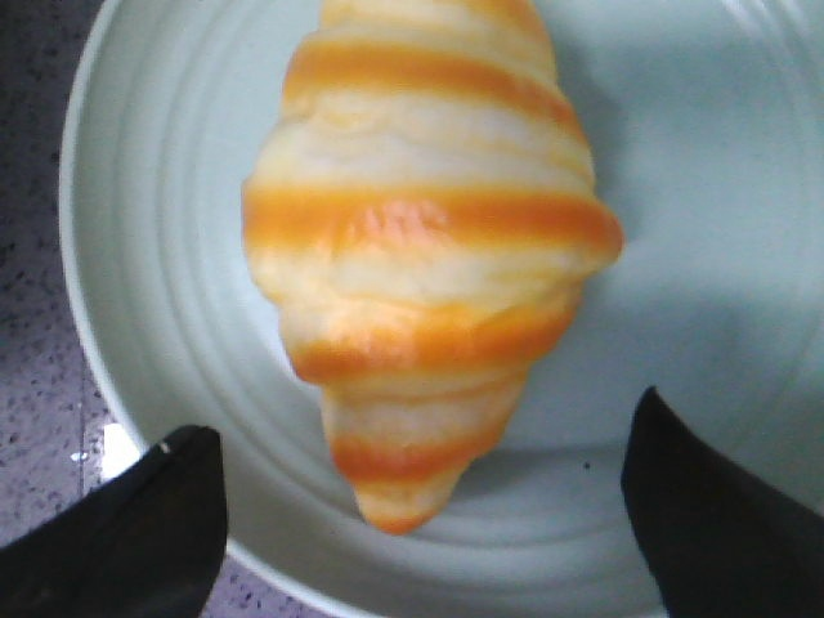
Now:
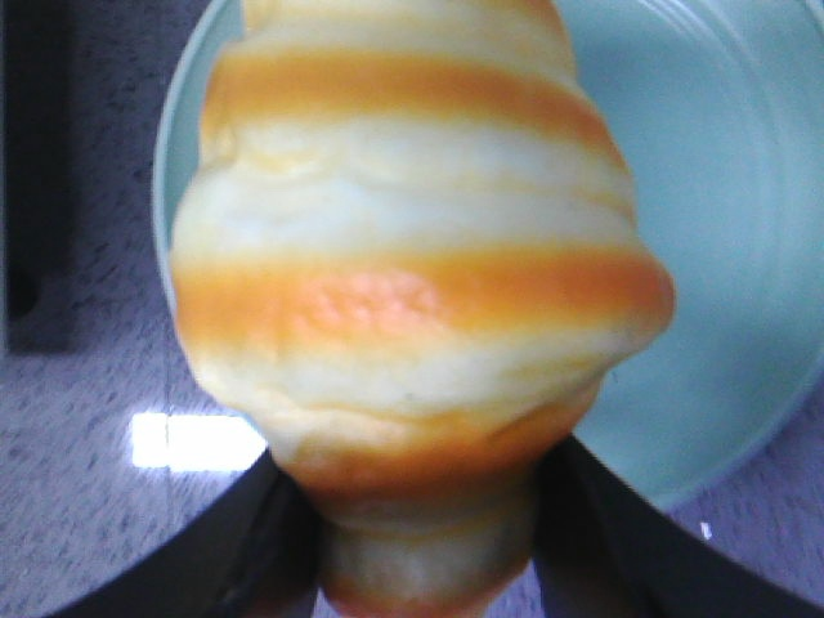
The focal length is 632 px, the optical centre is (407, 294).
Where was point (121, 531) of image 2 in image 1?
hidden
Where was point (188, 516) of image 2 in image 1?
hidden
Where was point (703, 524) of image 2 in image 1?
hidden
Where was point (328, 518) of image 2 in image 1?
on the gripper
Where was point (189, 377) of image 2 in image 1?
[111, 413]
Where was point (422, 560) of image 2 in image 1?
moved
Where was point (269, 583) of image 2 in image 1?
on the gripper
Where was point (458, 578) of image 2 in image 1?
moved
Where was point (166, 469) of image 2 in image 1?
hidden
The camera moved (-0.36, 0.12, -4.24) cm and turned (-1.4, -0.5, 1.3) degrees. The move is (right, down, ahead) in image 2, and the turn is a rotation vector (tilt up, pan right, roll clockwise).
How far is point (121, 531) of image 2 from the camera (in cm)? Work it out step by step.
In image 1: hidden, so can't triangulate
Depth ≈ 21.9 cm
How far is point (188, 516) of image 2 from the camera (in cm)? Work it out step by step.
In image 1: hidden, so can't triangulate
Depth ≈ 21.7 cm
